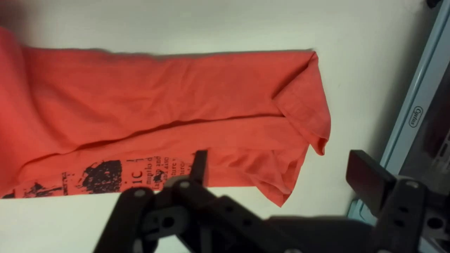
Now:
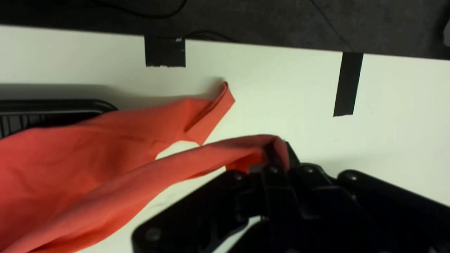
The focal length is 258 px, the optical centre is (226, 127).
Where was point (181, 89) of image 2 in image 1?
out of view
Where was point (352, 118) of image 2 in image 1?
out of view
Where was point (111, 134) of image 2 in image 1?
out of view
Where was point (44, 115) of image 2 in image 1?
out of view
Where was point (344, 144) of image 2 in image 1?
out of view
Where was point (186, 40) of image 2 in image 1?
out of view
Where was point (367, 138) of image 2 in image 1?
out of view
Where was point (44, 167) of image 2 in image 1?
out of view
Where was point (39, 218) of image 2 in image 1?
out of view
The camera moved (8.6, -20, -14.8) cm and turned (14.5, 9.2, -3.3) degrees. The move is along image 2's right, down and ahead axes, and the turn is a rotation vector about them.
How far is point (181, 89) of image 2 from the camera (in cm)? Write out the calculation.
Same point in image 1: out of view, so can't triangulate
Depth ≈ 34.7 cm
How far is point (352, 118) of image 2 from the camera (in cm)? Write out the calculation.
Same point in image 1: out of view, so can't triangulate
Depth ≈ 49.1 cm
